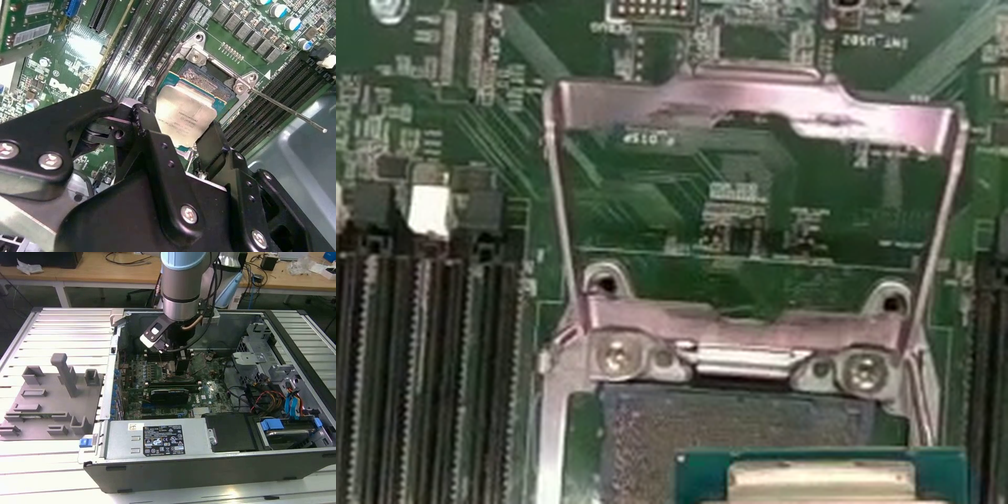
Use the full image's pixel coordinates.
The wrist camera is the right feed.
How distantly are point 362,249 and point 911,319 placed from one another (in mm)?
105

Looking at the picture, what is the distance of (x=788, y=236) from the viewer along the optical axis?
0.194 metres

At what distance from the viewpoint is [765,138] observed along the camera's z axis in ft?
0.635

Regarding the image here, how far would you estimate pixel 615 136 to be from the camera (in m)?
0.197

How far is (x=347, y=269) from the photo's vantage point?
0.198 m

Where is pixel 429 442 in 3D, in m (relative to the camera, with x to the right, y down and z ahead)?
(-0.046, 0.037, 0.199)

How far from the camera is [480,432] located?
7.76 inches

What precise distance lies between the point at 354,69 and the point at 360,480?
0.080 meters

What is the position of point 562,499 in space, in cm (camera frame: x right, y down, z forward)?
(-2.1, 4.8, 19.7)

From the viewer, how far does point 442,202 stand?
182 millimetres

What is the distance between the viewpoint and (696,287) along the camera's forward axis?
0.196 metres

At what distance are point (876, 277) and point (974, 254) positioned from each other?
0.020m

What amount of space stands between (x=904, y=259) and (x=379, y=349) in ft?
0.339

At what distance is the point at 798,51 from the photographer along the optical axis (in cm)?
19.3
